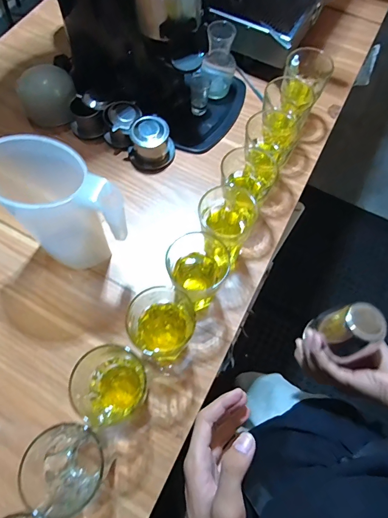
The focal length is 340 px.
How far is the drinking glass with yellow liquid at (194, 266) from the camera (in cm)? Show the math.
Opposite edges: (169, 246), (212, 299)
Real size ≈ 11.1 cm
Size in pixels = √((212 - 169)² + (299 - 246)²) = 68 px
Distance = focal length × real size / size in pixels = 340 × 11.1 / 68 = 55.5 cm
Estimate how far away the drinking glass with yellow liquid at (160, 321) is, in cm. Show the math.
Opposite edges: (161, 286), (161, 366)
Real size ≈ 12.0 cm
Size in pixels = 366 - 286 = 80 px
Distance = focal length × real size / size in pixels = 340 × 12.0 / 80 = 51.0 cm
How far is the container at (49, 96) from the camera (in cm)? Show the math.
Opposite edges: (46, 63), (46, 128)
Real size ≈ 13.2 cm
Size in pixels = 128 - 63 = 65 px
Distance = focal length × real size / size in pixels = 340 × 13.2 / 65 = 69.0 cm
